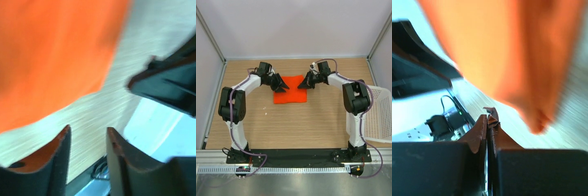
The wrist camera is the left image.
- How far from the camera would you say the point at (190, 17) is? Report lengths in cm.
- 50.4 centimeters
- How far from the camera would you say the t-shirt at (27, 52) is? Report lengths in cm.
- 15.1 centimeters
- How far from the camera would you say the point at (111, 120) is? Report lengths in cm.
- 46.6 centimeters
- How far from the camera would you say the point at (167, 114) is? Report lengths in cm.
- 70.1 centimeters
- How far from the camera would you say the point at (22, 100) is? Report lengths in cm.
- 17.1 centimeters
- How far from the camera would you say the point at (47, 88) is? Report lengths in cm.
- 18.7 centimeters
